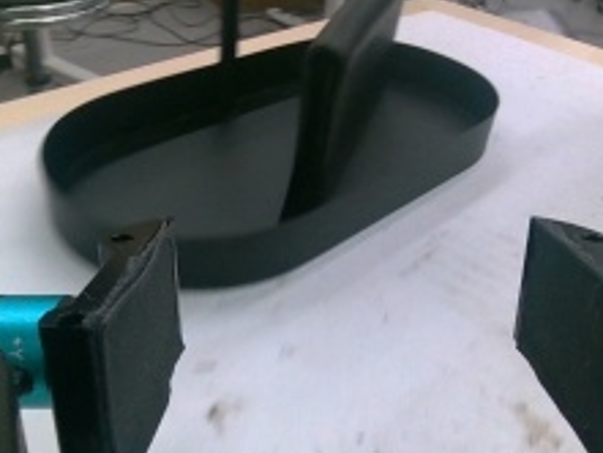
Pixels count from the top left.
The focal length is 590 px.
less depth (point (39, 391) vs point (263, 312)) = Point (39, 391)
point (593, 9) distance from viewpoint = 120.7 inches
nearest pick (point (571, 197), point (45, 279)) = Point (45, 279)
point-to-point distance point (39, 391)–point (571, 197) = 13.0 inches
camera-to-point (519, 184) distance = 14.0 inches
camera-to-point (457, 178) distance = 14.0 inches
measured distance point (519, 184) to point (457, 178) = 1.5 inches
